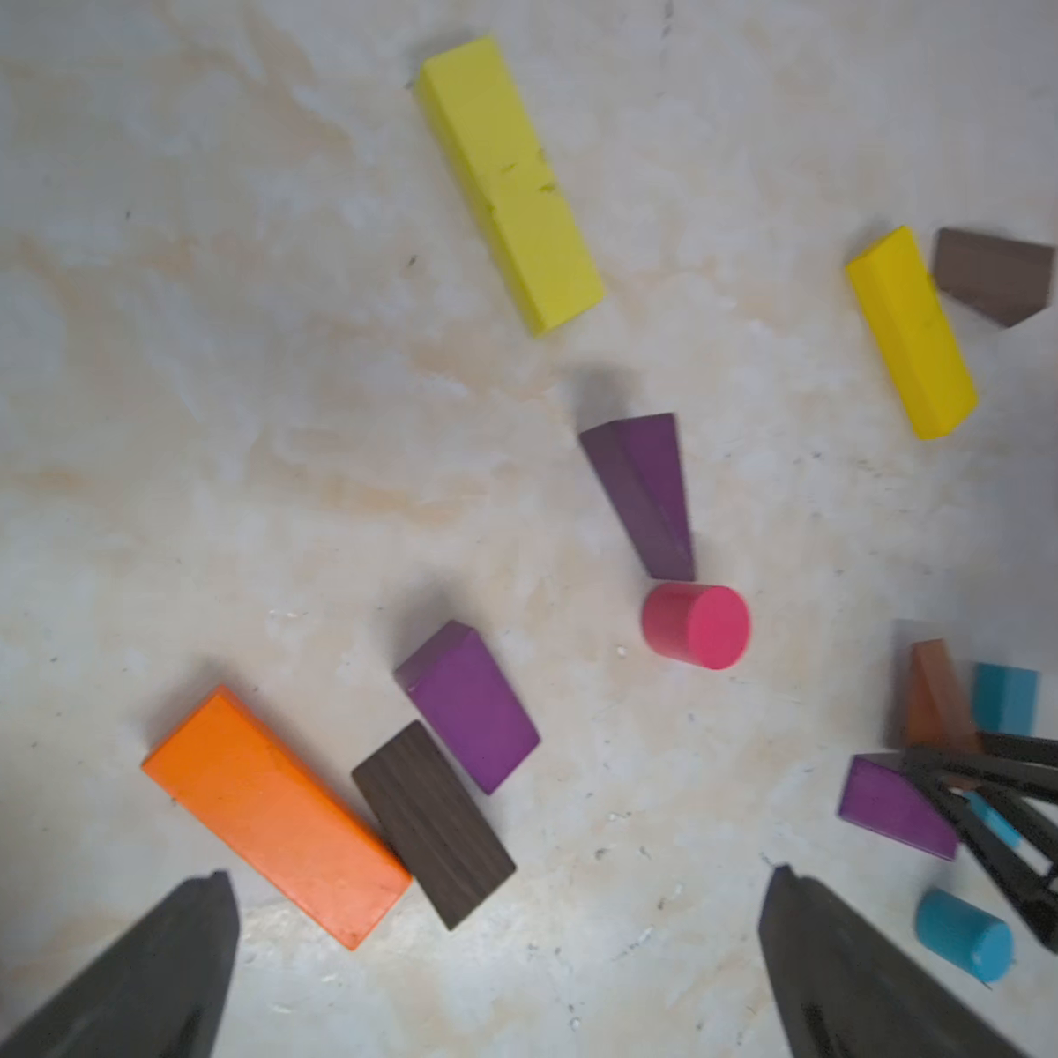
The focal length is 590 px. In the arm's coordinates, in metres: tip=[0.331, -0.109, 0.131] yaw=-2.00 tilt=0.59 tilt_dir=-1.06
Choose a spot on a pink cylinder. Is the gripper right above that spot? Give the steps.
Pink cylinder: at (694, 619)
Going straight down, the gripper lands at: (356, 715)
Gap right in the picture: about 0.117 m
Gap up in the picture: about 0.030 m
Picture right, in the arm's axes = (cos(yaw), sin(yaw)) = (cos(-2.00), sin(-2.00)) = (-0.416, -0.909)
Picture up, in the arm's axes = (-sin(yaw), cos(yaw)) = (0.909, -0.416)
Move = gap right * picture right + gap up * picture up = 0.117 * (-0.416, -0.909) + 0.030 * (0.909, -0.416) = (-0.021, -0.119) m
Goal = tip + move = (0.331, -0.109) + (-0.021, -0.119) = (0.310, -0.228) m
Distance to move = sqrt((-0.021)^2 + (-0.119)^2) = 0.121 m
Lined up (within 0.02 m)? 0.121 >= 0.02, so no
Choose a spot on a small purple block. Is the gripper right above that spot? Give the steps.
Small purple block: at (453, 681)
Going straight down, the gripper lands at: (356, 715)
Gap right in the picture: about 0.028 m
Gap up in the picture: about 0.014 m
Picture right, in the arm's axes = (cos(yaw), sin(yaw)) = (cos(-2.00), sin(-2.00)) = (-0.416, -0.909)
Picture up, in the arm's axes = (-sin(yaw), cos(yaw)) = (0.909, -0.416)
Move = gap right * picture right + gap up * picture up = 0.028 * (-0.416, -0.909) + 0.014 * (0.909, -0.416) = (0.001, -0.031) m
Goal = tip + move = (0.331, -0.109) + (0.001, -0.031) = (0.332, -0.140) m
Distance to move = sqrt(0.001^2 + (-0.031)^2) = 0.031 m
Lined up (within 0.02 m)? 0.031 >= 0.02, so no
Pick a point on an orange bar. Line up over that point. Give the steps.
Orange bar: at (224, 765)
Going straight down, the gripper lands at: (356, 715)
Gap right in the picture: about -0.042 m
Gap up in the picture: about -0.007 m
Picture right, in the arm's axes = (cos(yaw), sin(yaw)) = (cos(-2.00), sin(-2.00)) = (-0.416, -0.909)
Picture up, in the arm's axes = (-sin(yaw), cos(yaw)) = (0.909, -0.416)
Move = gap right * picture right + gap up * picture up = -0.042 * (-0.416, -0.909) + (-0.007) * (0.909, -0.416) = (0.011, 0.041) m
Goal = tip + move = (0.331, -0.109) + (0.011, 0.041) = (0.342, -0.068) m
Distance to move = sqrt(0.011^2 + 0.041^2) = 0.042 m
Lined up before the move (within 0.02 m)? 0.042 >= 0.02, so no
